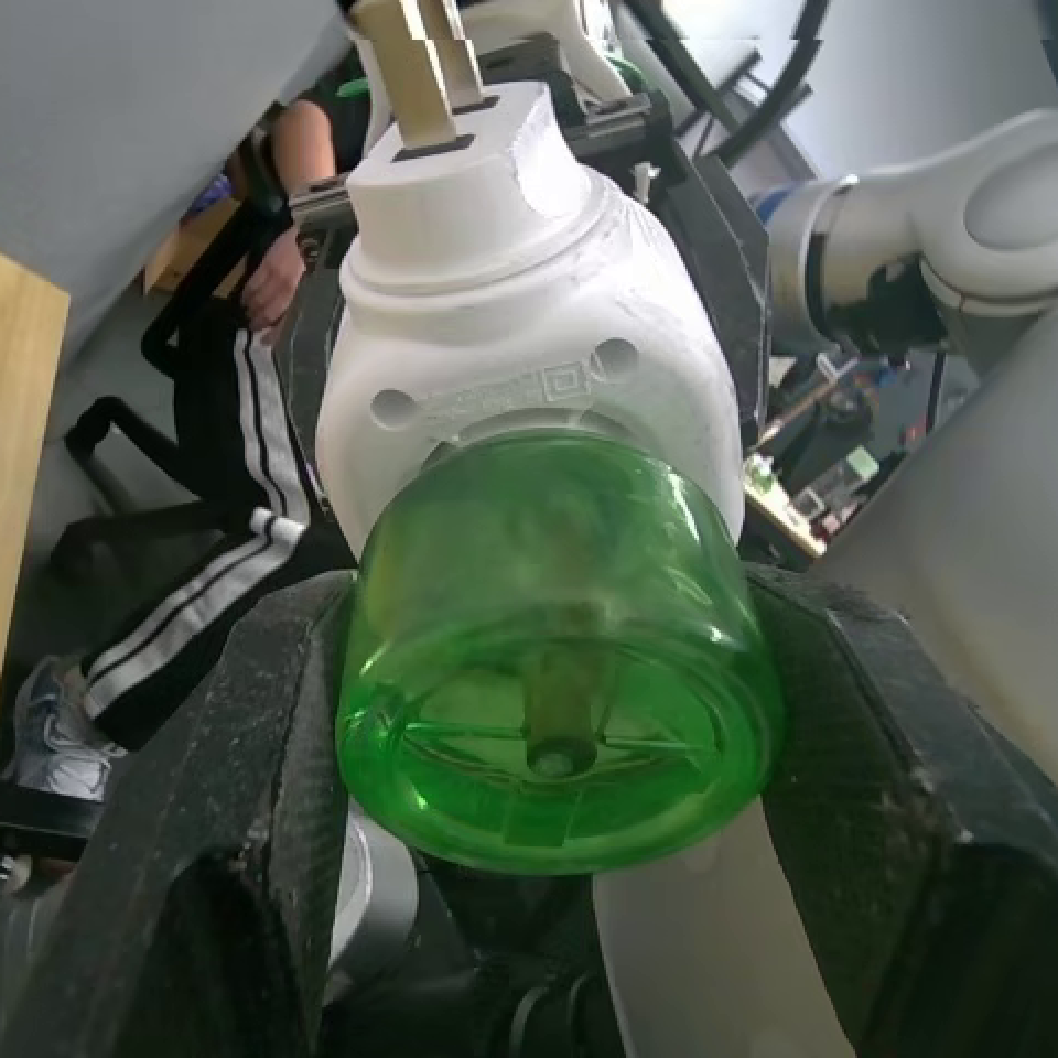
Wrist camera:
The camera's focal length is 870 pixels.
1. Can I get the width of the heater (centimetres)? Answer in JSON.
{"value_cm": 5.2}
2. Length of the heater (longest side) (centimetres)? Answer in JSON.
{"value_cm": 9.3}
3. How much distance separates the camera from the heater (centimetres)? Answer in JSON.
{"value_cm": 9.6}
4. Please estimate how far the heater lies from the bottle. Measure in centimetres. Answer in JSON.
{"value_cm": 3.9}
